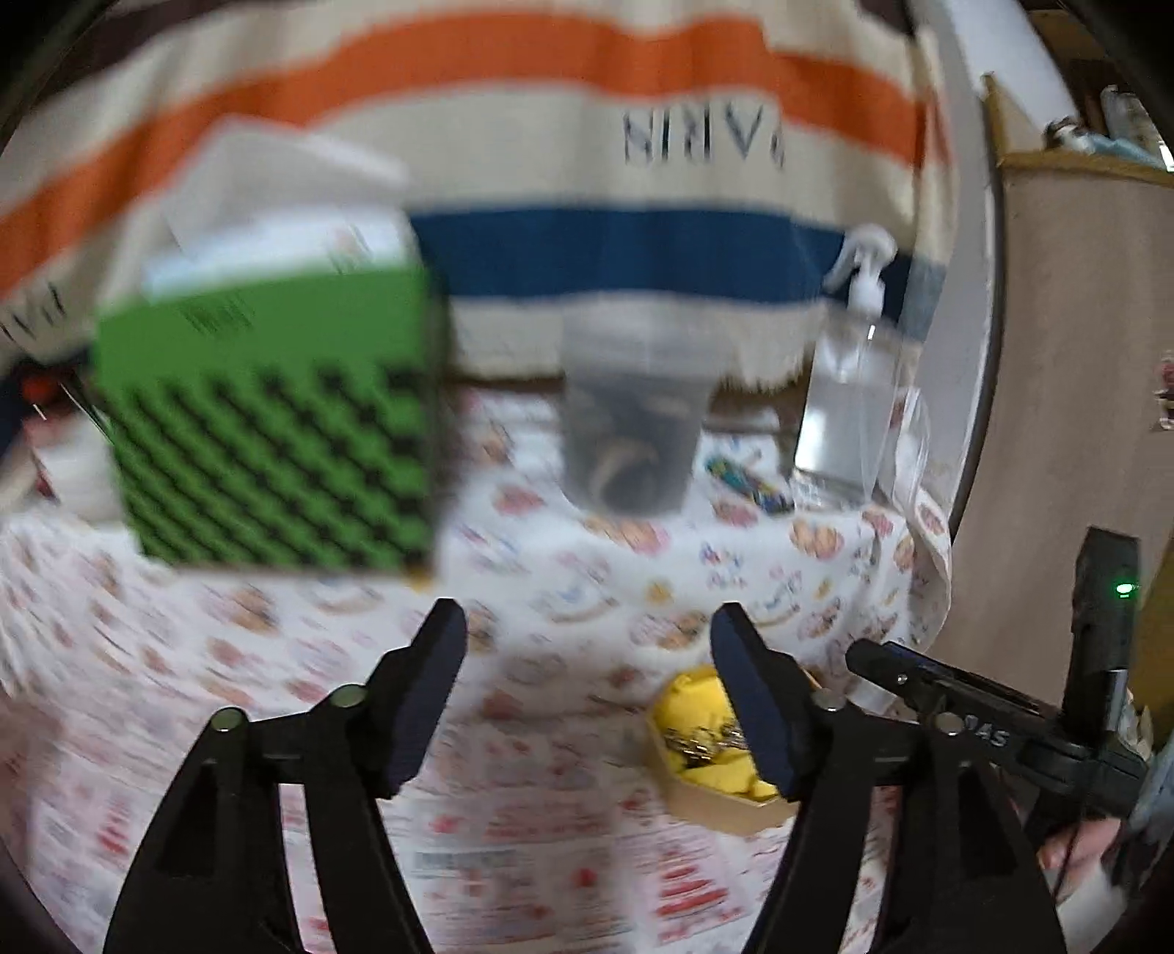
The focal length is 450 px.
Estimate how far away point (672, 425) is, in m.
0.23
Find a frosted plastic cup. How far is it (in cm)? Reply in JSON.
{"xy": [642, 372], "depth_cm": 20.9}
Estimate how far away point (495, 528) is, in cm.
23.0
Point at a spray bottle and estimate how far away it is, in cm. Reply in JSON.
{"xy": [858, 349], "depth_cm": 27.2}
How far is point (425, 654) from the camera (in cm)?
8.8
